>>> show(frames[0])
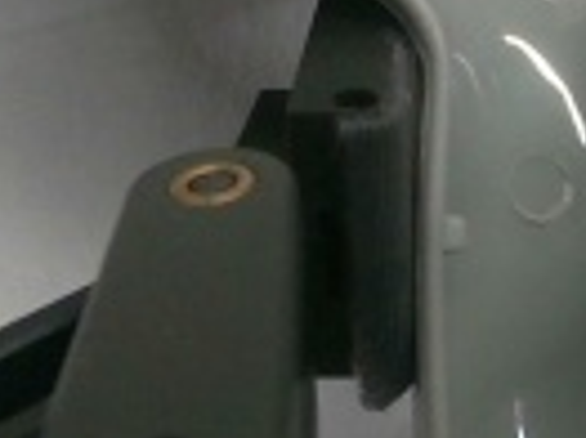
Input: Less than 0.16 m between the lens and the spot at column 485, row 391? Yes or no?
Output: yes
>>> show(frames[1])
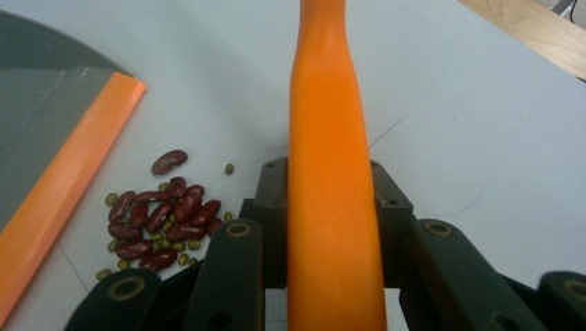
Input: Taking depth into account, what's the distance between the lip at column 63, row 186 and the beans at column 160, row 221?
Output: 0.046 m
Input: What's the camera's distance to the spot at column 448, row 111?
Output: 0.182 m
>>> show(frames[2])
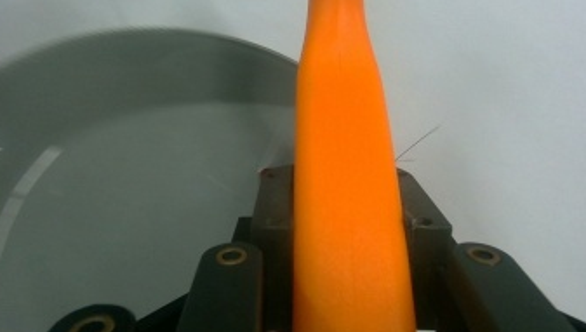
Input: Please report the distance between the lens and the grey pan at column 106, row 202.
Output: 0.164 m
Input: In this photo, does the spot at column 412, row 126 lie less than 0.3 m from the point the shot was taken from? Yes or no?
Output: yes
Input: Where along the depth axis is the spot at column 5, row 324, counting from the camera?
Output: 0.140 m
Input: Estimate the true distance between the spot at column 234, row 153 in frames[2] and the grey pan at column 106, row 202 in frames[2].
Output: 0.058 m
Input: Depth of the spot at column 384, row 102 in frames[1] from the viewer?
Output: 0.180 m
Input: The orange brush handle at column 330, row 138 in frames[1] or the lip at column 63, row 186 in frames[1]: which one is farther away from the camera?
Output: the lip
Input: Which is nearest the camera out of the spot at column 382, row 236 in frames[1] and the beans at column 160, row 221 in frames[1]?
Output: the spot at column 382, row 236 in frames[1]
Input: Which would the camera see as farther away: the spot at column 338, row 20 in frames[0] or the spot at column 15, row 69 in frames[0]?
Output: the spot at column 15, row 69 in frames[0]
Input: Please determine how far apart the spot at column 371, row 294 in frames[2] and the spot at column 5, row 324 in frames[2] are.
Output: 0.145 m
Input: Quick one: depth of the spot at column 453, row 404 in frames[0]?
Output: 0.087 m
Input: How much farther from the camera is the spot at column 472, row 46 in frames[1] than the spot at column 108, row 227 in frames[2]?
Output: 0.051 m
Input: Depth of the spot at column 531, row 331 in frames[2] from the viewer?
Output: 0.051 m
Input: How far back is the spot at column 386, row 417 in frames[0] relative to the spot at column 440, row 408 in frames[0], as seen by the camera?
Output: 0.043 m
